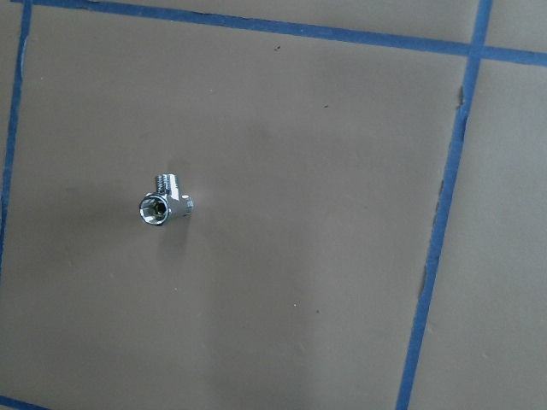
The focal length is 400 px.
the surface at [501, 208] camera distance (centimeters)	32
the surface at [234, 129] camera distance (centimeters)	35
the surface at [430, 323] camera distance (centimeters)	34
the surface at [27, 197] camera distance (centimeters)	38
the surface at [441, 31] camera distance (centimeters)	32
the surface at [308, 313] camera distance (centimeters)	35
